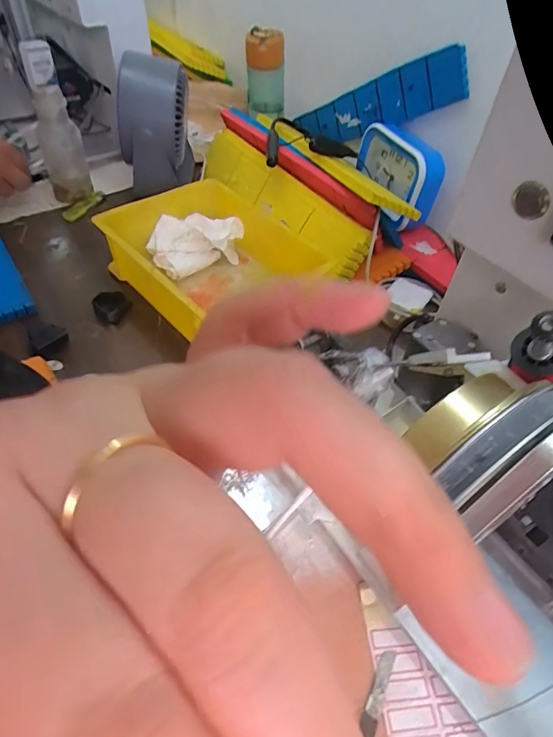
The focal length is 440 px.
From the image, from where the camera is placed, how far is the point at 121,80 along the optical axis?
608 millimetres

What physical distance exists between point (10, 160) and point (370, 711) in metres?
0.788

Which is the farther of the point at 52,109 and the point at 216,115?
the point at 216,115

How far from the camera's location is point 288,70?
958mm

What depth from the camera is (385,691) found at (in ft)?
0.954

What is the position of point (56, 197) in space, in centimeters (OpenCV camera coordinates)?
(-33.3, -26.0, 67.2)

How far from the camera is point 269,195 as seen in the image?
24.83 inches

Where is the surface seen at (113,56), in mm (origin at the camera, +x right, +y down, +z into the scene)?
(-305, -584, 827)

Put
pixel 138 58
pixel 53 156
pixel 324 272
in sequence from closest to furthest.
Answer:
pixel 324 272 → pixel 138 58 → pixel 53 156

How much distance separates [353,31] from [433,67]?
0.540 meters

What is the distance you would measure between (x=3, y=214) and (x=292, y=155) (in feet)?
1.486

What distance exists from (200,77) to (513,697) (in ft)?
3.184

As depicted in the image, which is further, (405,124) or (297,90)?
(297,90)

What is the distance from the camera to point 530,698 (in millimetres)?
278

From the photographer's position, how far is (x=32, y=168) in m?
0.713

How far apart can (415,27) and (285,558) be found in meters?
1.221

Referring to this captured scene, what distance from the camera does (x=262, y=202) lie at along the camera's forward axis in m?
0.648

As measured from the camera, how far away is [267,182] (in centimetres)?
62.9

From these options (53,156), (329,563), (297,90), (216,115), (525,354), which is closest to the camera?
(525,354)

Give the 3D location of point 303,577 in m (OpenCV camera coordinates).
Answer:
(0.021, 0.160, 0.338)

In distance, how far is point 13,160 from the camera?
661mm

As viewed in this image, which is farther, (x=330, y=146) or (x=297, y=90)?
(x=297, y=90)

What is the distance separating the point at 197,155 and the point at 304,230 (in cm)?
31.9
